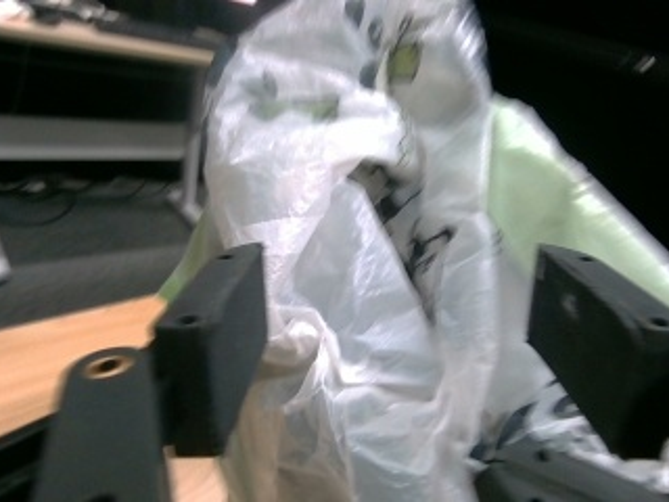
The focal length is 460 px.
nearer to lens (the spot at pixel column 132, row 97 / the spot at pixel column 304, row 377): The spot at pixel column 304, row 377
nearer to lens (the spot at pixel column 116, row 199 / the spot at pixel column 78, row 398): The spot at pixel column 78, row 398
nearer to lens (the spot at pixel column 254, row 314 / the spot at pixel column 49, row 178): The spot at pixel column 254, row 314
camera depth of the spot at pixel column 594, row 285: 80 millimeters
